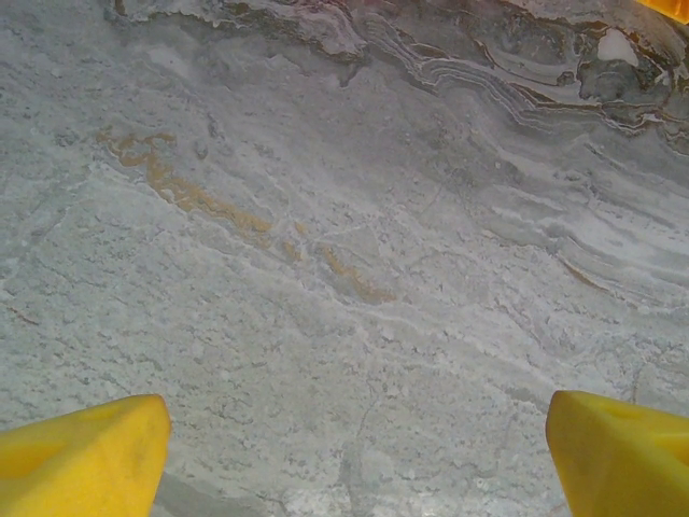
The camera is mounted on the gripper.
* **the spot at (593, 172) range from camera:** 187mm
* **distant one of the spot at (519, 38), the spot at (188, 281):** the spot at (519, 38)
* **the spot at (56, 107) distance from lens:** 153mm
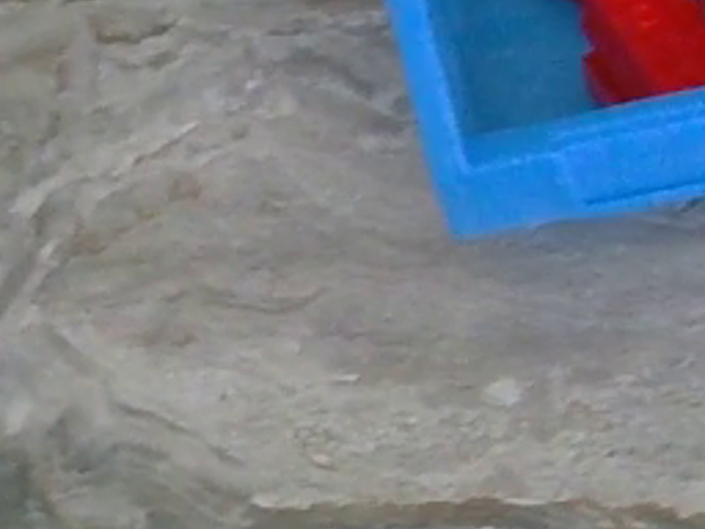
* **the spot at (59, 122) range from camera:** 492mm
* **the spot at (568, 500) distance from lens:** 318mm
